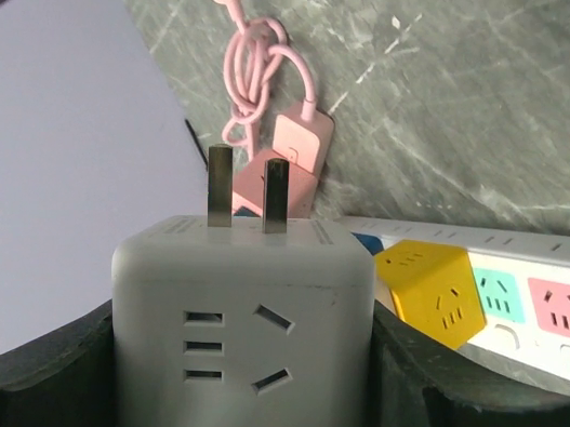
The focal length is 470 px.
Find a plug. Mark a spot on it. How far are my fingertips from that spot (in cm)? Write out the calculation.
Where the fingertips would meet: pixel (252, 293), depth ≈ 14.9 cm
Plug: pixel (244, 290), depth ≈ 9.7 cm
Ahead = object depth - fingertip depth = 9.7 - 14.9 = -5.2 cm
Right of the fingertips ≈ 0.1 cm
Down from the fingertips ≈ -0.7 cm
Straight-line distance = √(ahead² + right² + down²) = √((-5.2)² + 0.1² + (-0.7)²) = 5.2 cm
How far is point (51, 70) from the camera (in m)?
0.663
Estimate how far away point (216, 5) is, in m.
0.470
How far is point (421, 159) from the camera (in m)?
0.325
